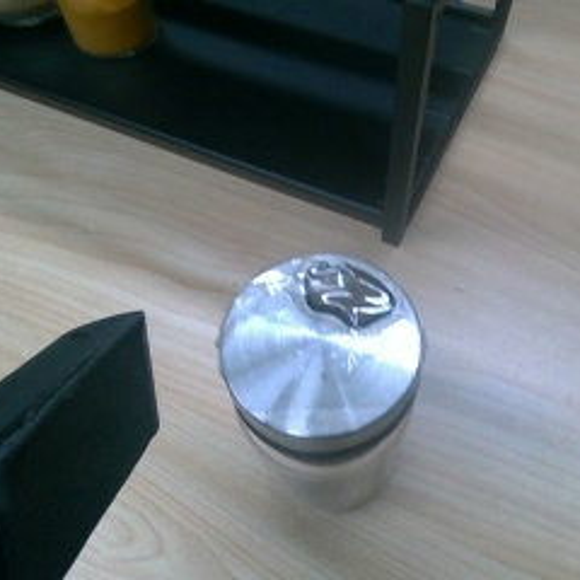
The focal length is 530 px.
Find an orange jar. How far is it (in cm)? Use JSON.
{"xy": [114, 30], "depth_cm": 37.4}
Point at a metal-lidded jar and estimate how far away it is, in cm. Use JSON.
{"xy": [320, 337], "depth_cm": 15.7}
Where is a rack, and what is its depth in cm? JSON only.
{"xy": [310, 93], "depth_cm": 36.9}
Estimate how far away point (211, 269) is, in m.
0.300
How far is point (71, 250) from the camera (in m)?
0.306
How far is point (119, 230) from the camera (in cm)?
31.4
